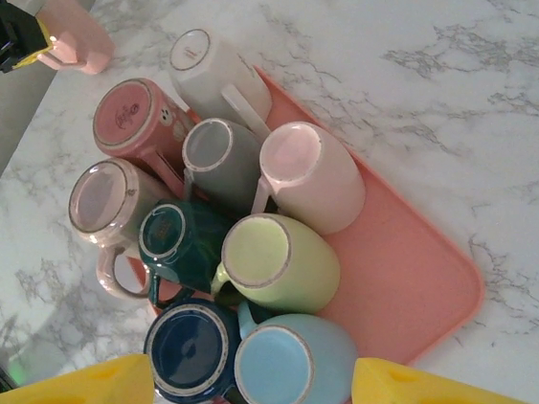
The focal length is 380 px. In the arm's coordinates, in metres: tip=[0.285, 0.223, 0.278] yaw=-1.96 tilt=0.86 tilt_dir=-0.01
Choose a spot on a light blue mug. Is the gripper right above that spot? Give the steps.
Light blue mug: at (296, 359)
Where the gripper would land: (377, 368)
Error right in the picture ≈ -0.039 m
Error up in the picture ≈ 0.006 m
Picture right, in the arm's axes = (cos(yaw), sin(yaw)) = (cos(-1.96), sin(-1.96)) = (-0.379, -0.925)
Picture up, in the arm's axes = (-sin(yaw), cos(yaw)) = (0.925, -0.379)
Move = error right · picture right + error up · picture up = -0.039 · (-0.379, -0.925) + 0.006 · (0.925, -0.379) = (0.020, 0.034) m
New position = tip + move = (0.285, 0.223) + (0.020, 0.034) = (0.305, 0.257) m
Length of the move = √(0.020² + 0.034²) = 0.039 m
Lined up (within 0.02 m)? 0.039 ≥ 0.02, so no
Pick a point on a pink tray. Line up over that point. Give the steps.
Pink tray: at (411, 288)
Where the gripper would land: (377, 368)
Error right in the picture ≈ 0.035 m
Error up in the picture ≈ 0.065 m
Picture right, in the arm's axes = (cos(yaw), sin(yaw)) = (cos(-1.96), sin(-1.96)) = (-0.379, -0.925)
Picture up, in the arm's axes = (-sin(yaw), cos(yaw)) = (0.925, -0.379)
Move = error right · picture right + error up · picture up = 0.035 · (-0.379, -0.925) + 0.065 · (0.925, -0.379) = (0.047, -0.057) m
New position = tip + move = (0.285, 0.223) + (0.047, -0.057) = (0.332, 0.166) m
Length of the move = √(0.047² + (-0.057)²) = 0.074 m
Lined up before the move (within 0.02 m)? 0.074 ≥ 0.02, so no
